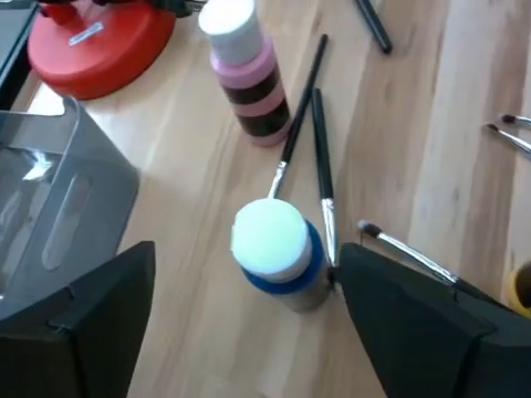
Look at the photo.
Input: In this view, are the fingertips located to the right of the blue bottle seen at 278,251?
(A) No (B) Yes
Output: A
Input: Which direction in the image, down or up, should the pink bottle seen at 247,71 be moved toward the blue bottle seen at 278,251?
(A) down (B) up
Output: A
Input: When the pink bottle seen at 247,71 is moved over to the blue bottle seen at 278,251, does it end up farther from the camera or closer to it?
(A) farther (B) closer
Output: B
